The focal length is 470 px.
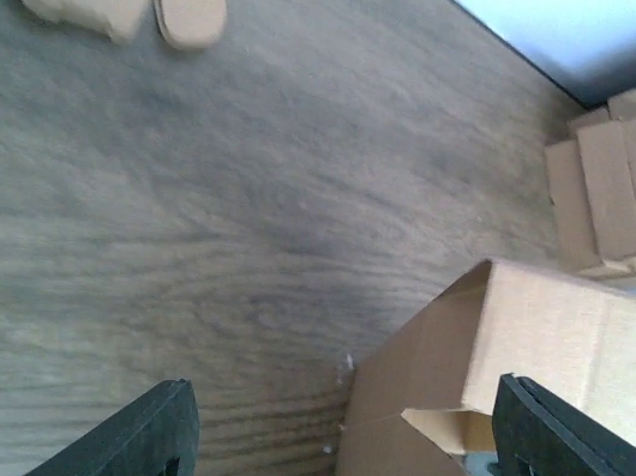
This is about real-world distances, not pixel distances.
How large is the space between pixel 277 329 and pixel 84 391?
12.3 cm

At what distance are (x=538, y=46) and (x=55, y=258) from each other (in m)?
0.72

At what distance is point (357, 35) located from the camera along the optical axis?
0.45 m

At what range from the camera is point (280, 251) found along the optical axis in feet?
1.12

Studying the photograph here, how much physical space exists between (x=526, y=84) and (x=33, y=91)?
0.64 metres

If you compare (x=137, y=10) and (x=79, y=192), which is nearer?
(x=79, y=192)

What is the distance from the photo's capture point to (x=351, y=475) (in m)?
0.29

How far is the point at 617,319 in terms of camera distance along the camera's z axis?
0.15m

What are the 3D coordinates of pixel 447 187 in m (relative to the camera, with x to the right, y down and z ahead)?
(0.137, -0.053, 0.490)

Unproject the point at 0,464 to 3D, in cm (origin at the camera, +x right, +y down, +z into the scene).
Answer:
(-14.5, 10.4, 22.2)

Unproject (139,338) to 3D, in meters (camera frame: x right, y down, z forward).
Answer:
(-0.100, 0.057, 0.270)

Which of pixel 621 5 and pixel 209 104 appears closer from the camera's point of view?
pixel 209 104

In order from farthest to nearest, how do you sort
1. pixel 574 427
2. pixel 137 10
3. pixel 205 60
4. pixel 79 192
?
pixel 205 60 → pixel 137 10 → pixel 79 192 → pixel 574 427

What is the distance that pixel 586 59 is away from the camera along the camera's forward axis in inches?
28.69

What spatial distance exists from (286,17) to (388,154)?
0.15 m

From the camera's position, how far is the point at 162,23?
0.31 m

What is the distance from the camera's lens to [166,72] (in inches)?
12.41

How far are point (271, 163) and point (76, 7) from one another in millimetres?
152

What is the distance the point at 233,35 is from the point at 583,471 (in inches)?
14.23

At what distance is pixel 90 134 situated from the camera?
277mm

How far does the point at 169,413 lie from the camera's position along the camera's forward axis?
87 millimetres

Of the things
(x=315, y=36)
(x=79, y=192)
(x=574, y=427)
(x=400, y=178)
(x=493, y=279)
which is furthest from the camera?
(x=400, y=178)

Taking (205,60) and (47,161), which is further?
(205,60)
